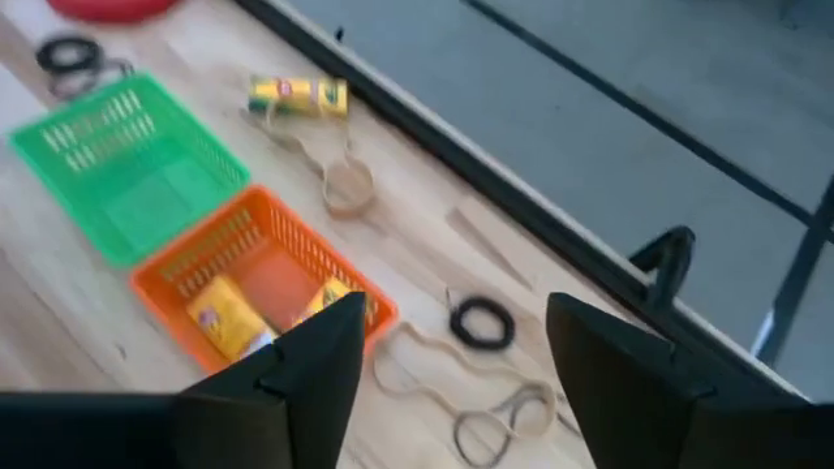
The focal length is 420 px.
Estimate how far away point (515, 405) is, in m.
0.332
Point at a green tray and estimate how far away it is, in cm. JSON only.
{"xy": [137, 170], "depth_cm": 38.0}
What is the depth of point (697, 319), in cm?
36.5
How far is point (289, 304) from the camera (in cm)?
34.1
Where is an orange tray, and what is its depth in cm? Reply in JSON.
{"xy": [253, 242], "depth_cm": 35.5}
